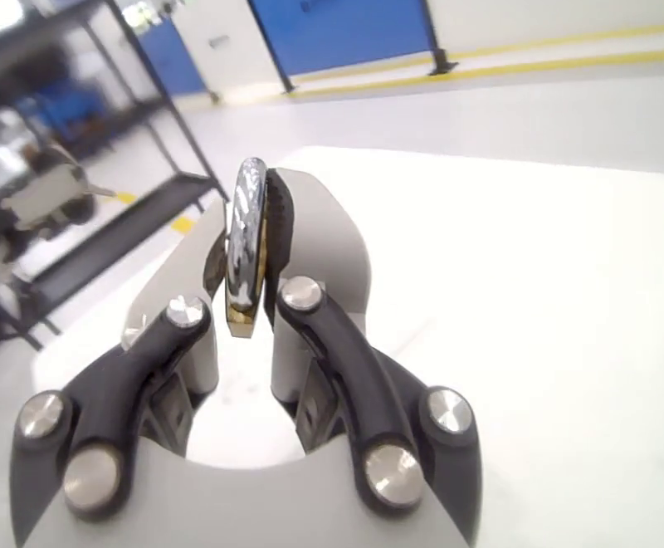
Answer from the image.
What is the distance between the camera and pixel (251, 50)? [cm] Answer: Approximately 308.8 cm.
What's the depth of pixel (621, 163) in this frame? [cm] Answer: Approximately 130.5 cm.
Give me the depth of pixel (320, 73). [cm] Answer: Approximately 289.6 cm.
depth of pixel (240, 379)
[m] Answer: Approximately 0.393 m.
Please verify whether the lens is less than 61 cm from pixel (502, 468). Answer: Yes.
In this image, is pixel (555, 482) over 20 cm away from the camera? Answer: Yes.
